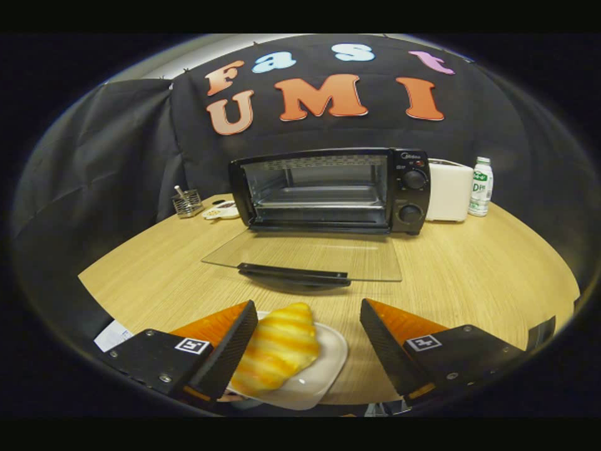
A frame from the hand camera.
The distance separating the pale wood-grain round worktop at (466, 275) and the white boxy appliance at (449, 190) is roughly 8.7in.
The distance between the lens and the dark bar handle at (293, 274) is 9.6in.
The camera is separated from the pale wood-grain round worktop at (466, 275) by 9.2in.
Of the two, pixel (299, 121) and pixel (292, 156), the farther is pixel (299, 121).
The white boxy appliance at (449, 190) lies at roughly 13.8in from the camera.
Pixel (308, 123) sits 31.2in from the camera.
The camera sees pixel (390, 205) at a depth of 12.7in.
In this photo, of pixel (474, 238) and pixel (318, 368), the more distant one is pixel (474, 238).
